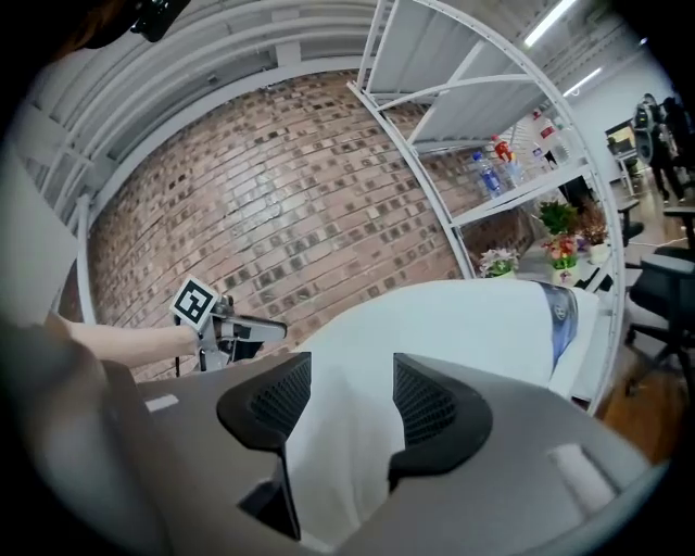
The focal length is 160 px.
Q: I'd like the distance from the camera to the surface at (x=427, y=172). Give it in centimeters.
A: 73.2 centimeters
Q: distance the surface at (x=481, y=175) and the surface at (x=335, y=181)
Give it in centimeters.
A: 63.9 centimeters
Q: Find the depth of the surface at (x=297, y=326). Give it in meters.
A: 0.620 meters
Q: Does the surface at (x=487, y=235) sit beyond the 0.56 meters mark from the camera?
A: yes
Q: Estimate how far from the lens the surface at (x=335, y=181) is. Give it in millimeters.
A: 667 millimeters
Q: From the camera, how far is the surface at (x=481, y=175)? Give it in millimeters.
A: 517 millimeters
